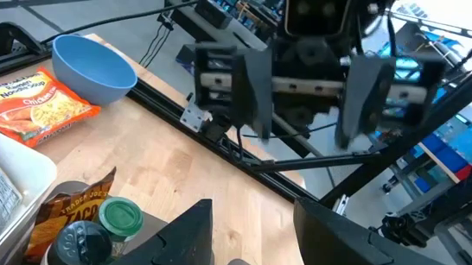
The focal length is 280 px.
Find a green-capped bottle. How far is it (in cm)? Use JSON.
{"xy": [124, 215], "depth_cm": 26.8}
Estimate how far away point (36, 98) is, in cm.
40.5
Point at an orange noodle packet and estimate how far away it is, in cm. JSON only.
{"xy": [24, 103], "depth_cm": 39.0}
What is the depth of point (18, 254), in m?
0.241
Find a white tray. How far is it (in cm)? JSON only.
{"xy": [28, 176], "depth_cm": 30.3}
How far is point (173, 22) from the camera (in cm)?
101.0
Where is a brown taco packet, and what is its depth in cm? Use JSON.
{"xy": [76, 207], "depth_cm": 24.8}
